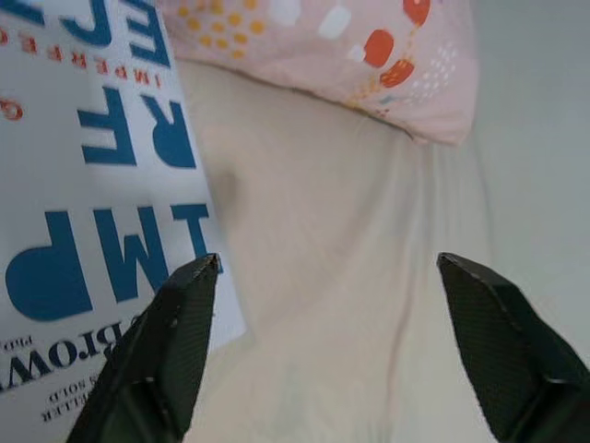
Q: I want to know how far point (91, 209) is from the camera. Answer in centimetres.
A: About 13.5 cm
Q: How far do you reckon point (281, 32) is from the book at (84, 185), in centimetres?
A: About 14.2 cm
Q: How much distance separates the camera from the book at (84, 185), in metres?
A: About 0.135 m
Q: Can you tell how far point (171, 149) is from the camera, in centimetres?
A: About 17.2 cm
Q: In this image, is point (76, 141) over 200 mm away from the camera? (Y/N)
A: N
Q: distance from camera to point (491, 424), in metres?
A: About 0.080 m
